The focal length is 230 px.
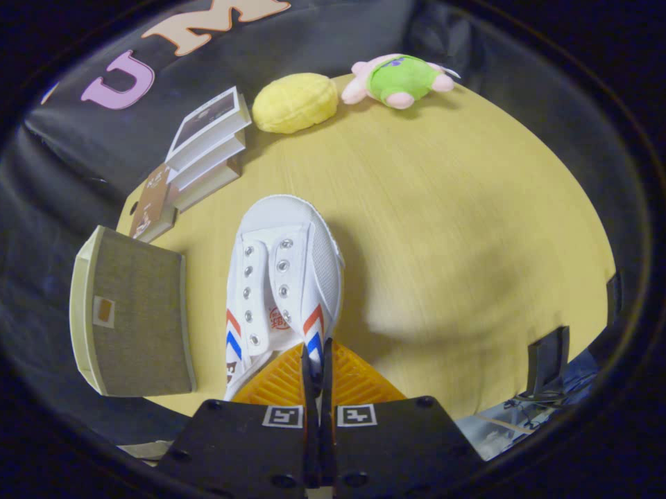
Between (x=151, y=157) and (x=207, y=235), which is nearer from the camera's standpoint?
(x=207, y=235)

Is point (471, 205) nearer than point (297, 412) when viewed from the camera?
No

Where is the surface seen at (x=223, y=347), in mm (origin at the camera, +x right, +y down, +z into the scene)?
(-153, 159, 268)

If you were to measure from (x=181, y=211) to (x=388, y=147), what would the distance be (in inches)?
16.79

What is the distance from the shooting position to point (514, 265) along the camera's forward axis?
0.20m

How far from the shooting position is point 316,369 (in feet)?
0.37

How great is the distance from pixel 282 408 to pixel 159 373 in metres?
0.30

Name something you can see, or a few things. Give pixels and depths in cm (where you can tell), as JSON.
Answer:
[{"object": "storage box", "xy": [137, 312], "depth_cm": 21.5}, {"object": "yellow plush", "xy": [295, 102], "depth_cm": 29.2}, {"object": "wooden table", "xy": [460, 229], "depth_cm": 23.1}, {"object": "white shoe", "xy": [283, 277]}]

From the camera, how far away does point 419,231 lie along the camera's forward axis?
0.25 m

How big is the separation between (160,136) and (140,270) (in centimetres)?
72.8

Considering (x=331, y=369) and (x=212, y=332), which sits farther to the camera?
(x=212, y=332)

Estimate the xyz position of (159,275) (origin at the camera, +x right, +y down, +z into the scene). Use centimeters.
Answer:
(-27.2, 4.4, 28.0)

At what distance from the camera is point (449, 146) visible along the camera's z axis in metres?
0.27

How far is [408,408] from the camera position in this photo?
0.199ft

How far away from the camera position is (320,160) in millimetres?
330

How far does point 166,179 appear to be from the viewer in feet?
1.40

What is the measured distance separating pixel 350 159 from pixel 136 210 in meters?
0.58

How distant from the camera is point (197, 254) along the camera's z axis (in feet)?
1.14
